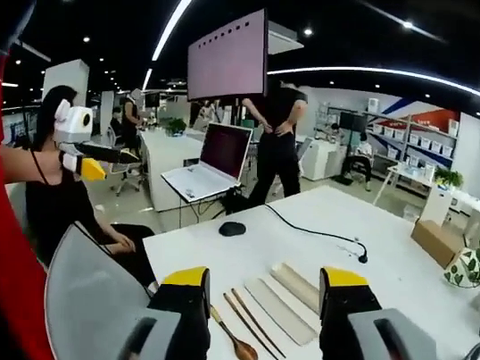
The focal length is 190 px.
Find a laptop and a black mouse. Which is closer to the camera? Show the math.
Laptop: pixel (216, 175), depth ≈ 90.0 cm
Black mouse: pixel (229, 229), depth ≈ 68.4 cm
Comparison: 68.4 < 90.0
Closer: black mouse
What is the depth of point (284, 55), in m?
4.44
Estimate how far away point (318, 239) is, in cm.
69.6
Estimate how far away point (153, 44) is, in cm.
289.8
